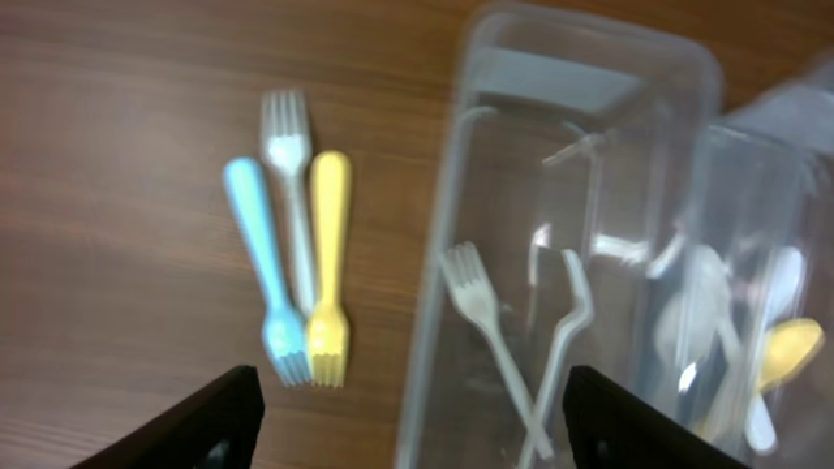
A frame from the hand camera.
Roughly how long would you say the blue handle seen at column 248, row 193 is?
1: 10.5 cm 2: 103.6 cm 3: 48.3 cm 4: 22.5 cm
1: 10.5 cm
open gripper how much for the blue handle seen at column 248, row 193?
2.1 cm
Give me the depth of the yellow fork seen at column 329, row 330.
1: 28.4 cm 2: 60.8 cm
1: 28.4 cm
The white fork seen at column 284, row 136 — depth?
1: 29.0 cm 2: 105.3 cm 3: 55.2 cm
1: 29.0 cm
